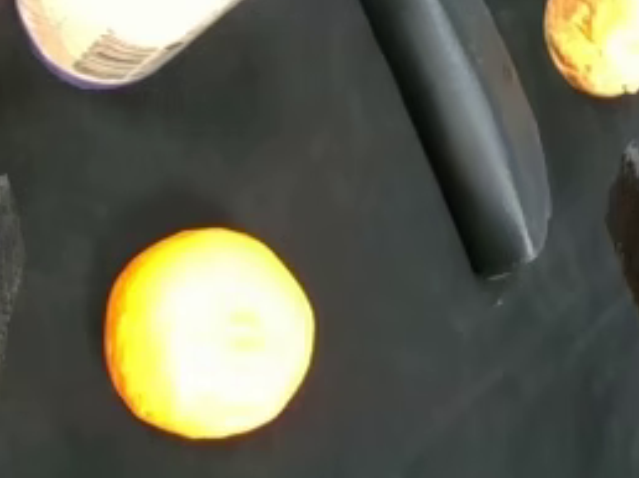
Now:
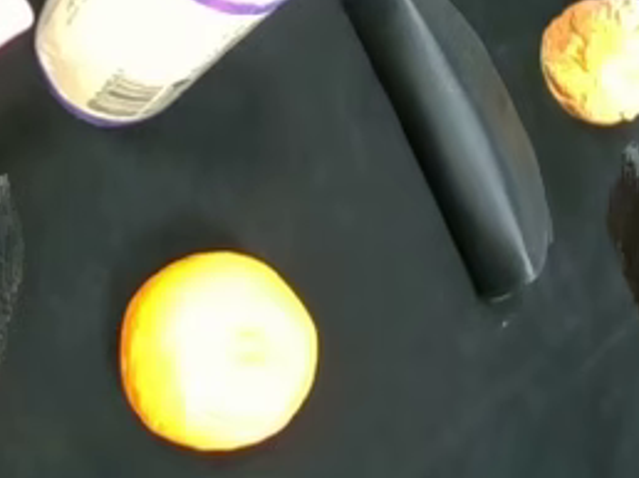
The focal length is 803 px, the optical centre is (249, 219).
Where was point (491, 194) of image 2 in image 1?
[493, 169]
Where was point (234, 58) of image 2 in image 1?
[231, 20]
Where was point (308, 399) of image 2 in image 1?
[303, 384]
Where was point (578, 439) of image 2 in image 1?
[569, 420]
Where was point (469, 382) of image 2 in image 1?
[463, 363]
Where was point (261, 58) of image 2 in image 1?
[259, 20]
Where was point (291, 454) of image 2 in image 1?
[283, 439]
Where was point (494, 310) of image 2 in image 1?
[489, 289]
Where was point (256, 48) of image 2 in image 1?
[254, 10]
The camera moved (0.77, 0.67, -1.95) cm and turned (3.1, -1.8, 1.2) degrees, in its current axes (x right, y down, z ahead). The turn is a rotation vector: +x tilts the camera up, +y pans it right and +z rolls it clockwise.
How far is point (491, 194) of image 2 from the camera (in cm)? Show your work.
In image 1: (493, 169)
Lens distortion: small
Without the rotation = (493, 169) rotated by (-3.1, 1.8, -1.2) degrees = (520, 207)
Parallax in x = 520 − 491 = 29 px
Pixels from centre = 520 − 249 = 271 px
Depth = (focal length × move right − pixels from centre × move ahead) / parallax = (803 × 0.77 − 271 × (-1.95)) / 29 = (618.31 − (-528.45)) / 29 = 1146.76 / 29 = 39.5 cm
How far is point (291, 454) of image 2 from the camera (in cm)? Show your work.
In image 1: (283, 439)
Lens distortion: small
Without the rotation = (283, 439) rotated by (-3.1, 1.8, -1.2) degrees = (314, 486)
Parallax in y = 486 − 454 = 32 px
Pixels from centre = 486 − 219 = 267 px
Depth = (focal length × move down − pixels from centre × move ahead) / parallax = (803 × 0.67 − 267 × (-1.95)) / 32 = (538.01 − (-520.65)) / 32 = 1058.66 / 32 = 33.1 cm
